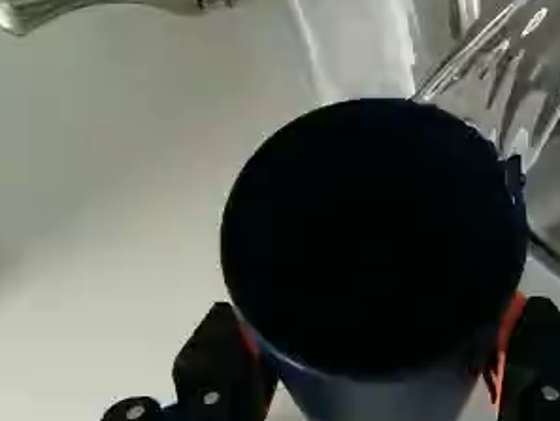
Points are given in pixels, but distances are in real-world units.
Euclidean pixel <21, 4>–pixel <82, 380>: 406 mm.
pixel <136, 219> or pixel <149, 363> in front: Pixel <136, 219>.
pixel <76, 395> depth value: 548 mm.
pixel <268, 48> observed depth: 431 mm.
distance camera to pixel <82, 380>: 541 mm.
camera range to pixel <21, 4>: 266 mm.
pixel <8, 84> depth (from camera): 395 mm.
